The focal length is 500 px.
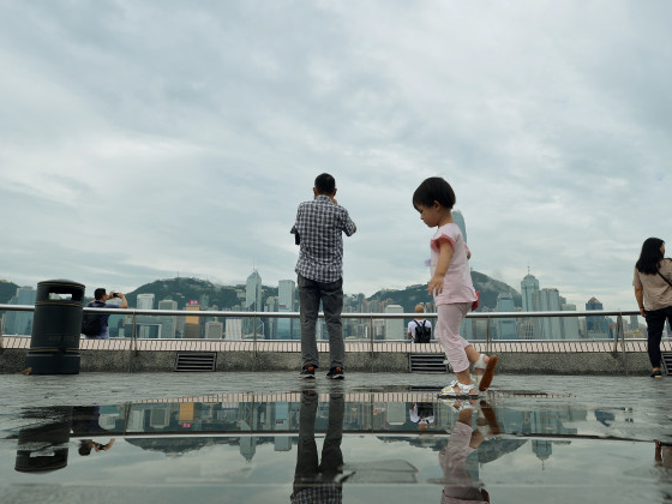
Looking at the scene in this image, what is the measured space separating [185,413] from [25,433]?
0.73 m

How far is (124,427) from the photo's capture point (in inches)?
74.2

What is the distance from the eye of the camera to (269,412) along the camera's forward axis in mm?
2389

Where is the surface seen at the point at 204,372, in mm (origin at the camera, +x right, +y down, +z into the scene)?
(-2206, 2029, 8350)

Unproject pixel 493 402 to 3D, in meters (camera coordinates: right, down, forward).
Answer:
(0.95, 0.91, 3.00)

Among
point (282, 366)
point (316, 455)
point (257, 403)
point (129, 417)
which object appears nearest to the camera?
point (316, 455)

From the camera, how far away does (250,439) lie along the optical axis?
162cm

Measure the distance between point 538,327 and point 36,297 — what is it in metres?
8.21

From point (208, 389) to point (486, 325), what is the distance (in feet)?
21.5

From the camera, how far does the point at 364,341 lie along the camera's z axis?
9199 millimetres

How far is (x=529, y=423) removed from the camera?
6.61 feet

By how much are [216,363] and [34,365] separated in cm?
309

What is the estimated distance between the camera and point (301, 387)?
4.23 meters

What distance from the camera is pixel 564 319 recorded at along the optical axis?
30.3 feet

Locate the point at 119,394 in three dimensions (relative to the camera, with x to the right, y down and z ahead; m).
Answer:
(-1.51, 0.99, 3.47)

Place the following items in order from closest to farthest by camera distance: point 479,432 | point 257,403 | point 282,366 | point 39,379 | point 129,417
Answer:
point 479,432, point 129,417, point 257,403, point 39,379, point 282,366

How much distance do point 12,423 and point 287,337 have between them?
7525 mm

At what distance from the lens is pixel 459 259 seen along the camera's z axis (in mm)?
3966

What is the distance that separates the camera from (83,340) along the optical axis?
8.70 meters

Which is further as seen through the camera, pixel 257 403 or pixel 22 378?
pixel 22 378

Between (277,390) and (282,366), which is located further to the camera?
(282,366)

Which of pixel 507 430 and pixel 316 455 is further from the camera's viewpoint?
pixel 507 430

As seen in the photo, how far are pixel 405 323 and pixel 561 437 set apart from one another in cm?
893
